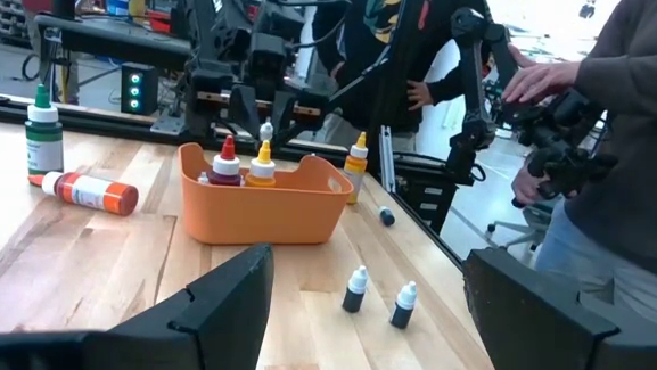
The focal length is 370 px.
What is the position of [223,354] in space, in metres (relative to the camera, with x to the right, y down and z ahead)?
(-0.020, 0.032, 0.069)

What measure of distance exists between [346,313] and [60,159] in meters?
0.409

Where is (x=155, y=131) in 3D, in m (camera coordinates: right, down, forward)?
(-0.331, -0.102, 0.715)

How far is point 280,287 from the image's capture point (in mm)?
392

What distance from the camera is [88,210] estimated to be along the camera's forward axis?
45.1cm

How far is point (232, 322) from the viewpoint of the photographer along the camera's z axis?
72mm

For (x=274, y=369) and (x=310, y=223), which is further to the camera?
(x=310, y=223)

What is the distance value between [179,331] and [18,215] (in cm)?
47.7

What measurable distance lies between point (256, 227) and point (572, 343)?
1.299 feet

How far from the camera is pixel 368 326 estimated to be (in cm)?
36.6

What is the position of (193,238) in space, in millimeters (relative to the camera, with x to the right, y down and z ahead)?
(-163, 65, 445)

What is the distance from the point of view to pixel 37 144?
458 mm

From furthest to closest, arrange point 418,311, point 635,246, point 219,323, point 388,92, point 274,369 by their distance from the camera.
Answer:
point 388,92 > point 635,246 > point 418,311 > point 274,369 > point 219,323

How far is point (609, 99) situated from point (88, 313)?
0.665m

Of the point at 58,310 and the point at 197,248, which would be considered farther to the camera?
the point at 197,248

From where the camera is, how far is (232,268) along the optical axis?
0.085 meters

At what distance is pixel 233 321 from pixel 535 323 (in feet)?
0.200

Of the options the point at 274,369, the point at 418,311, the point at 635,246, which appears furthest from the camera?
the point at 635,246

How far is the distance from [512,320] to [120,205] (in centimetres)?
45.8

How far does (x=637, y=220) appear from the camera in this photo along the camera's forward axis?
0.545 m

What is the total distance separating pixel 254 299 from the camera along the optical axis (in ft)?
0.276

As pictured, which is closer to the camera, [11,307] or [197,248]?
[11,307]

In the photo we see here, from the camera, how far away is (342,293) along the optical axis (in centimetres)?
40.5
